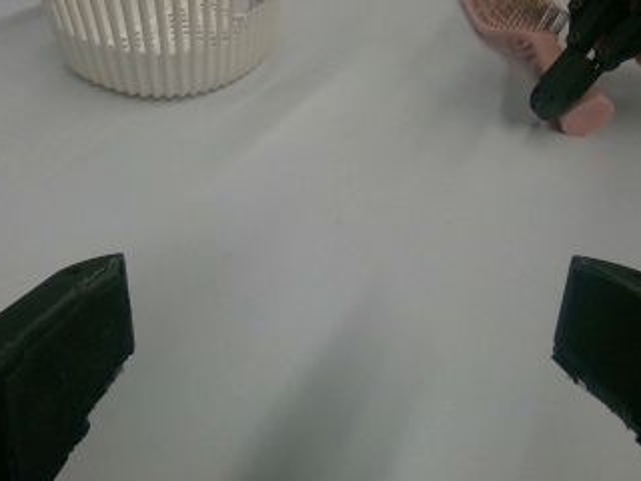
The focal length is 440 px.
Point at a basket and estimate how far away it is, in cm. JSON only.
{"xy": [165, 49], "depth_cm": 23.2}
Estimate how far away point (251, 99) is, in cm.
27.5
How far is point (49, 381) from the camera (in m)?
0.06
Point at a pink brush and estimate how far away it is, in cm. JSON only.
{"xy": [517, 25], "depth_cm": 39.3}
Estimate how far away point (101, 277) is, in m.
0.08
